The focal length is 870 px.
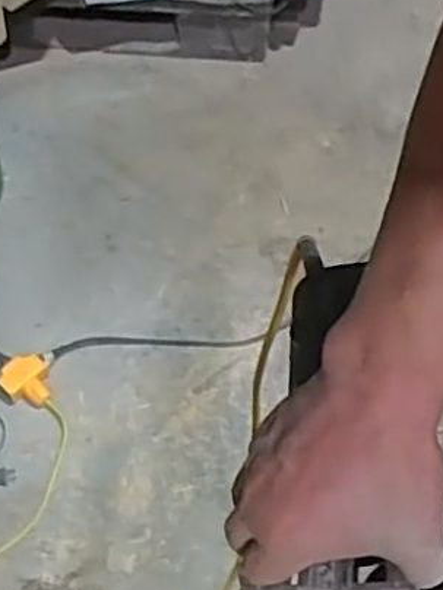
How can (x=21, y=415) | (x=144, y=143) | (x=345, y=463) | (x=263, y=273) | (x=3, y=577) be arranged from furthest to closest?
1. (x=144, y=143)
2. (x=263, y=273)
3. (x=21, y=415)
4. (x=3, y=577)
5. (x=345, y=463)

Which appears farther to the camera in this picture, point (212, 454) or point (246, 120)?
point (246, 120)

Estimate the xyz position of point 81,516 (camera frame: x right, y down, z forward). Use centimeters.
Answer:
(-22.0, 34.9, 133.9)

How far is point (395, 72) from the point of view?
178.8cm

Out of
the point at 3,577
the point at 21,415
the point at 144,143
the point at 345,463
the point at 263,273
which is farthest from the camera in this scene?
the point at 144,143

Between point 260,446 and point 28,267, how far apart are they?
1.23 metres

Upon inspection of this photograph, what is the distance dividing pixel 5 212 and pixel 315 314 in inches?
48.59

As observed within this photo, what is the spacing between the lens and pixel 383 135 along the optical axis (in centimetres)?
169.4

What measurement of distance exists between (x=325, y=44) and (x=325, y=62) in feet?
0.15

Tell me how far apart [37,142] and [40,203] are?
0.16 metres

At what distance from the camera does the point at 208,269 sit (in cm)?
155.8

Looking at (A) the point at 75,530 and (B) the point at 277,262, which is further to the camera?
(B) the point at 277,262

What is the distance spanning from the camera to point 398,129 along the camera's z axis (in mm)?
1724

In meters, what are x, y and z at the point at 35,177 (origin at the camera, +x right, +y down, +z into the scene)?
(-0.352, -0.219, 1.691)

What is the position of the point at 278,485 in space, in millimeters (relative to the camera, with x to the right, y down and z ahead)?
(27, 89, 398)

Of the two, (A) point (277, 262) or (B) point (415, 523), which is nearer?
(B) point (415, 523)

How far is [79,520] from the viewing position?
1335 mm

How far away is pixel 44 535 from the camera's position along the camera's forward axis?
1313 millimetres

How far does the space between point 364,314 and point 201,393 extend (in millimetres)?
1075

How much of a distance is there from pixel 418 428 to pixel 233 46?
1553 millimetres

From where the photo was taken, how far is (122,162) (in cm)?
173.6

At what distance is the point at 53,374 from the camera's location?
56.61 inches

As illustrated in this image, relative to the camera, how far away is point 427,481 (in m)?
0.39
